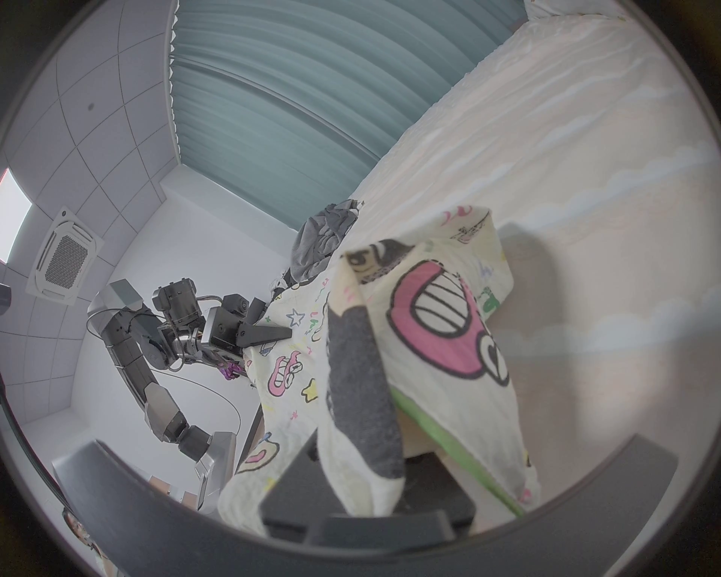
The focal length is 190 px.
[request] From the camera's viewpoint, is the surface at <231, 248> closer in than the surface at <266, 371>?
[reply] No
[request] the depth at the surface at <276, 272> in metres?
[reply] 2.50 m
[request] closer one? the surface at <346, 169> / the surface at <280, 240>
[reply] The surface at <346, 169>
[request] Estimate the distance that separates the surface at <231, 248> and the surface at <412, 139>. Report lengths in metres.
[reply] 2.54 m
[request] camera to the surface at <272, 395> distance pls
Report lengths in metres.
[reply] 0.17 m
[request] depth of the surface at <412, 139>
Report lengths in metres.
[reply] 0.60 m
[request] how far is it the surface at <346, 169> to the surface at <272, 395>
Report lengths in metres.
[reply] 1.81 m
